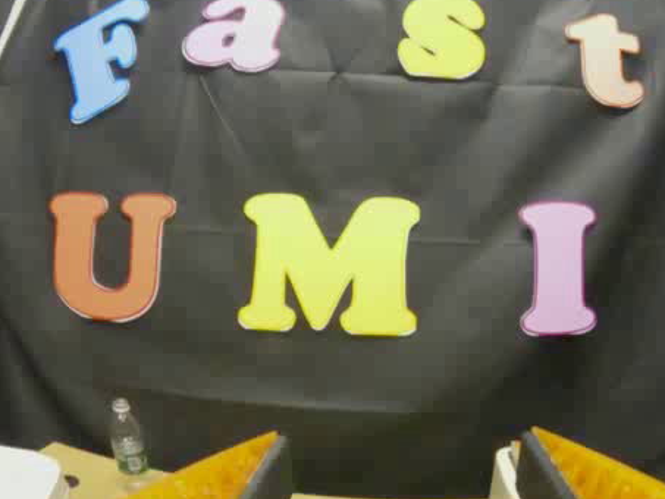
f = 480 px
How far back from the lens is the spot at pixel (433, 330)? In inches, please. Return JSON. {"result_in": 35.4}
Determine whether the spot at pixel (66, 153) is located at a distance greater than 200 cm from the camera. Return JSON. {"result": false}
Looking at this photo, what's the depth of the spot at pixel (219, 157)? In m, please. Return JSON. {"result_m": 0.953}
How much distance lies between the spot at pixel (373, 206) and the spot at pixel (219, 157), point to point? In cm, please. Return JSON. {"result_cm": 34.2}
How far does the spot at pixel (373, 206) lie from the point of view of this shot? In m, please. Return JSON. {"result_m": 0.941}
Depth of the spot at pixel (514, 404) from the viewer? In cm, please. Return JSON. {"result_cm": 86.6}
